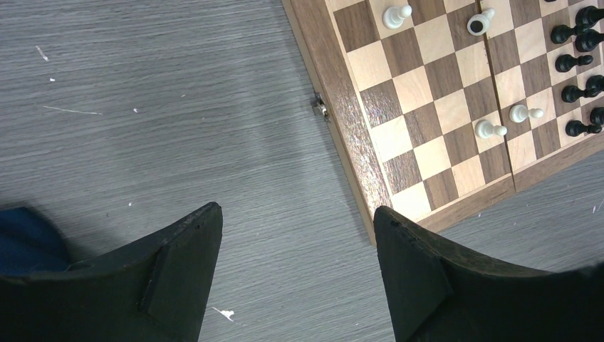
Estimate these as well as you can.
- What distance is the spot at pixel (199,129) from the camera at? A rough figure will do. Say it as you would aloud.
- twenty-four centimetres
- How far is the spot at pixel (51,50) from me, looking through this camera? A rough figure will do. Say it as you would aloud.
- twenty-one centimetres
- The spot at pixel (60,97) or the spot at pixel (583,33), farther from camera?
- the spot at pixel (583,33)
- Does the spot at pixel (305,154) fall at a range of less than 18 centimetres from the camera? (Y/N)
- N
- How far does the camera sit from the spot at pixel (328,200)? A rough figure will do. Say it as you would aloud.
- twenty-eight centimetres
